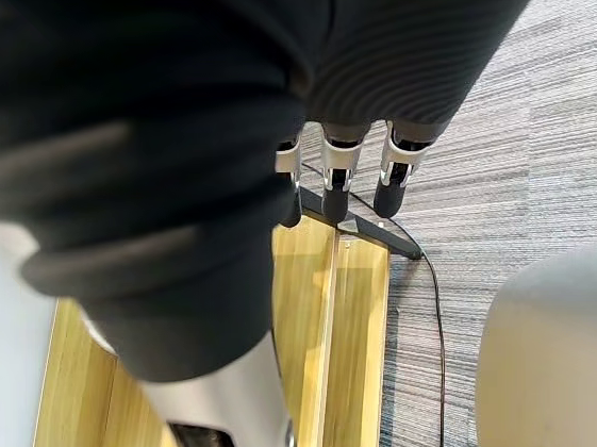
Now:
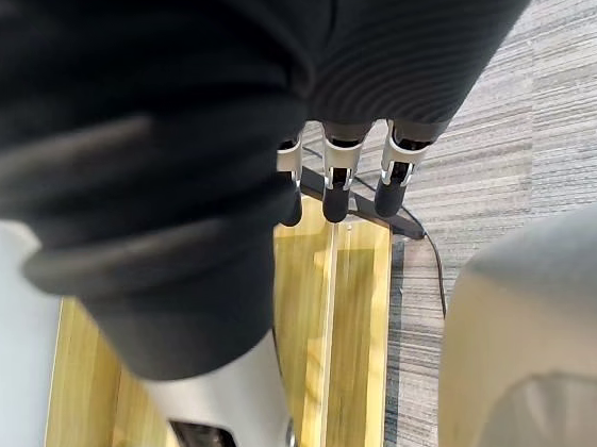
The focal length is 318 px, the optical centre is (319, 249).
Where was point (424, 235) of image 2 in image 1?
[421, 255]
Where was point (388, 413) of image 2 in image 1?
[383, 433]
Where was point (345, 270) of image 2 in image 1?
[343, 288]
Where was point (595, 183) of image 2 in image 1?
[590, 212]
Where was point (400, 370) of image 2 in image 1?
[396, 391]
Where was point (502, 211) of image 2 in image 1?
[499, 235]
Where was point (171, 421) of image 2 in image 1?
on the gripper
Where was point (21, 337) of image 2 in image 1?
[11, 353]
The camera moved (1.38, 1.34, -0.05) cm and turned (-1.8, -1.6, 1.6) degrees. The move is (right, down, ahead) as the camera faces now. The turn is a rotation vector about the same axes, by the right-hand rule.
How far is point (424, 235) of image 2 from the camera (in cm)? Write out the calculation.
In image 1: (421, 255)
Lens distortion: small
Without the rotation = (421, 255) rotated by (1.8, 1.6, -1.6) degrees = (431, 242)
Parallax in x = 431 - 424 = 7 px, too small to triangulate
Depth ≈ 60.4 cm
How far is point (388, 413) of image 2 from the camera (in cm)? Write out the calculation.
In image 1: (383, 433)
Lens distortion: small
Without the rotation = (383, 433) rotated by (1.8, 1.6, -1.6) degrees = (396, 419)
Parallax in x = 396 - 388 = 8 px, too small to triangulate
Depth ≈ 61.4 cm
